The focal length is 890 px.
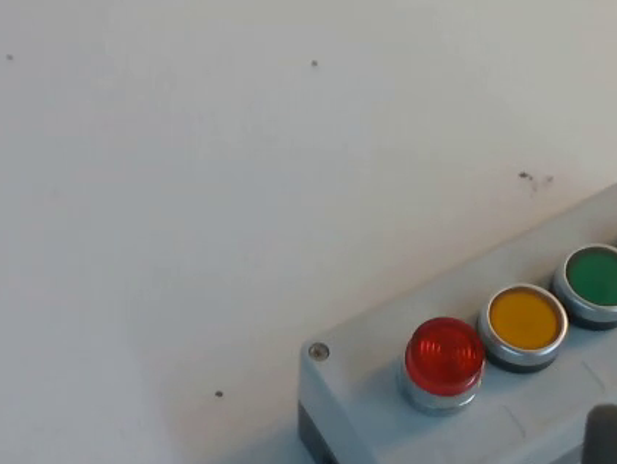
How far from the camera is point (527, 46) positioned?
49.1cm

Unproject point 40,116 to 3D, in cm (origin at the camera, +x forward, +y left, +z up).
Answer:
(46.7, 13.8, 5.9)

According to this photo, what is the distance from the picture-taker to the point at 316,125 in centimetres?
46.1

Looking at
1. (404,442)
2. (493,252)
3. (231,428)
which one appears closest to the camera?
(404,442)

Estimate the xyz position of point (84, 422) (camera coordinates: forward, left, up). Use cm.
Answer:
(36.5, 9.2, -7.8)

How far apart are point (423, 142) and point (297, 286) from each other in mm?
106

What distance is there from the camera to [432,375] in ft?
0.913

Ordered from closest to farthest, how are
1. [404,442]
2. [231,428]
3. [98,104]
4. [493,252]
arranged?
[404,442]
[493,252]
[231,428]
[98,104]

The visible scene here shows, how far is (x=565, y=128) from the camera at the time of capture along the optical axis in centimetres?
45.6

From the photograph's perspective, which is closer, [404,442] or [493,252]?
[404,442]

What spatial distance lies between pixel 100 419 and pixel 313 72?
0.219 meters

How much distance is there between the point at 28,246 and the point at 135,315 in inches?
2.59

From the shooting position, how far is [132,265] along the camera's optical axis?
411mm

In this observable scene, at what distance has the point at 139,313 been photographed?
0.396 metres

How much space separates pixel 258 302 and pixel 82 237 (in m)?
0.091

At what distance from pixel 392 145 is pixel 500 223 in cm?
6.9

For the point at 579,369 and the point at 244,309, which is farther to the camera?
the point at 244,309

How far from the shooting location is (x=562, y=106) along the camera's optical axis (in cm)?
46.5

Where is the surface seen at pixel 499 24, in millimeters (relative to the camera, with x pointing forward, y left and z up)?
(502, -106, 115)

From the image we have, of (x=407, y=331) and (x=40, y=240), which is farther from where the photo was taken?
(x=40, y=240)

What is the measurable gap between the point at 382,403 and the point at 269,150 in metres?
0.192

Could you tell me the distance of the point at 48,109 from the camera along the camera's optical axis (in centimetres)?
47.0

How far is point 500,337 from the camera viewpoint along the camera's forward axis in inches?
11.42
